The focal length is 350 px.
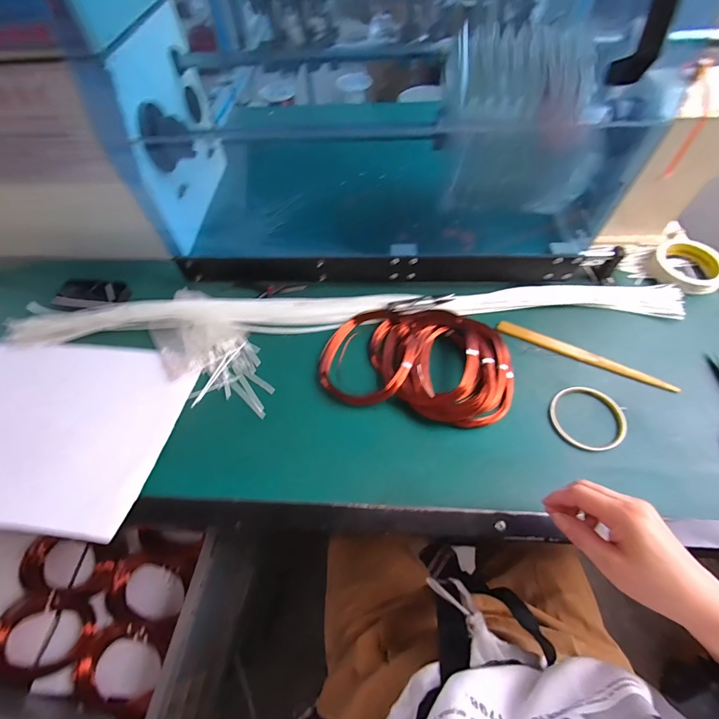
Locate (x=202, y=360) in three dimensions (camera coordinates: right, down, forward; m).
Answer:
(-0.227, 0.003, 0.504)

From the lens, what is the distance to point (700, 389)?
0.476 m

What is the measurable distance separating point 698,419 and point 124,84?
0.860 meters

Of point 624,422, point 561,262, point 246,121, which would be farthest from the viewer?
point 246,121

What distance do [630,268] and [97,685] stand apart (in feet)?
3.711

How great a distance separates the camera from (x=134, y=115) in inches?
19.71

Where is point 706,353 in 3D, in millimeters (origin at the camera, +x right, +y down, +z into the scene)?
(482, -5, 509)

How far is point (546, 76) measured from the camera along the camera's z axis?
18.66 inches

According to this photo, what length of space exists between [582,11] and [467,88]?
761mm

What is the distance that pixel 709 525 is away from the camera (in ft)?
1.258

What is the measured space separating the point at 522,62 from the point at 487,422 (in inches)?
18.15

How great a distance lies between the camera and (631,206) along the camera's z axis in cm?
59.8

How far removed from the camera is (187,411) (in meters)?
0.467

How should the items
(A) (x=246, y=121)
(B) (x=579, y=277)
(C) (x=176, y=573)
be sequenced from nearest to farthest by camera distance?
(B) (x=579, y=277)
(C) (x=176, y=573)
(A) (x=246, y=121)

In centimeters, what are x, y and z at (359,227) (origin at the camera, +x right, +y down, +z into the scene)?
(-0.1, -22.9, 63.4)

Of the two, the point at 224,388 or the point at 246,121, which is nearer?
the point at 224,388

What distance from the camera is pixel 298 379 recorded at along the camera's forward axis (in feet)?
1.594

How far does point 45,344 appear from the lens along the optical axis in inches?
20.68

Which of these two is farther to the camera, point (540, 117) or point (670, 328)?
point (670, 328)

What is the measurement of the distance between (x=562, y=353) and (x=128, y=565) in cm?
86.9

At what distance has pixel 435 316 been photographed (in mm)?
509

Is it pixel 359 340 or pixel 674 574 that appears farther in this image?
pixel 359 340

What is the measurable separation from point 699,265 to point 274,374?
69.8cm
